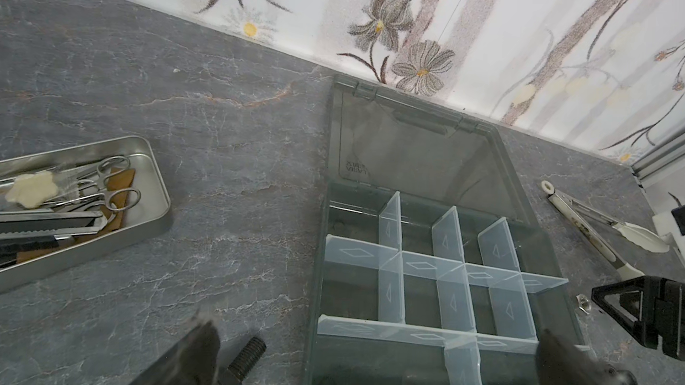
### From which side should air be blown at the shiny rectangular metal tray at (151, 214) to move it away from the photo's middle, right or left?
right

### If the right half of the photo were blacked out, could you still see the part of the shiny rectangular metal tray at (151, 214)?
yes

